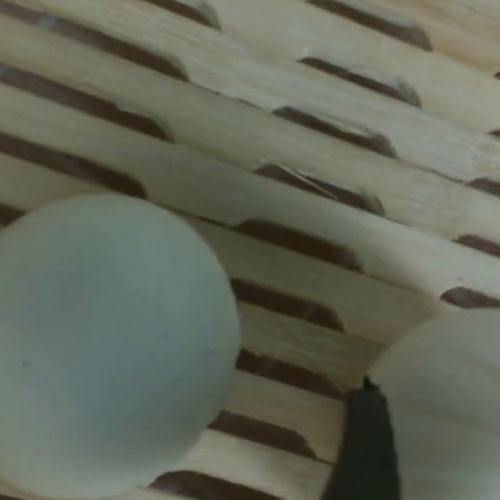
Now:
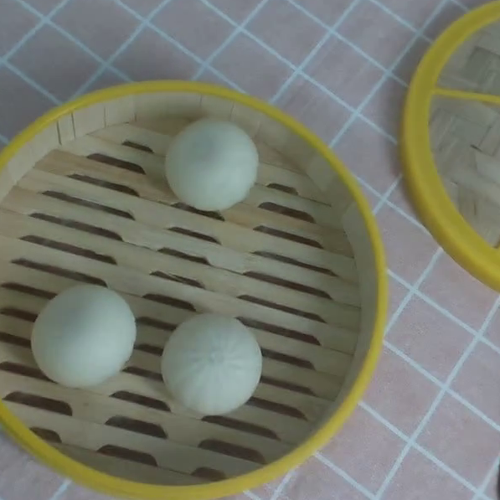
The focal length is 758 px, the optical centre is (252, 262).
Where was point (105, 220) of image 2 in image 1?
[146, 25]
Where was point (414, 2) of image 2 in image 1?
out of view
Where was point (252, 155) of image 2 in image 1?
out of view
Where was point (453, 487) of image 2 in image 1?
out of view
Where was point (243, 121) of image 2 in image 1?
out of view
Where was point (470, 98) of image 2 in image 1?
out of view
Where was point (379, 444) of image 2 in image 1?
out of view
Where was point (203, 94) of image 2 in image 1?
out of view
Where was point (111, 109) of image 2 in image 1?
out of view
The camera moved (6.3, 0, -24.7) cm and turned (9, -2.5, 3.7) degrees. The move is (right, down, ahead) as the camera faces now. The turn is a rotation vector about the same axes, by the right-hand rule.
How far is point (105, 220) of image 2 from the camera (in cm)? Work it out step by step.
Match in image 1: (146, 25)
Lens distortion: small
Without the rotation = (146, 25) rotated by (-9, 2.5, -3.7) degrees = (172, 157)
Parallax in x = 172 - 105 = 67 px
Pixels from centre = 172 - 252 = -80 px
Depth = (focal length * move right - pixels from centre * move ahead) / parallax = (758 * 6.3 - (-80) * (-24.7)) / 67 = (4775.4 - 1976) / 67 = 2799.4 / 67 = 41.8 cm
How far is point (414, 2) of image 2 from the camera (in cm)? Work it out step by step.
Match in image 1: out of view, so can't triangulate
Estimated depth ≈ 52.6 cm
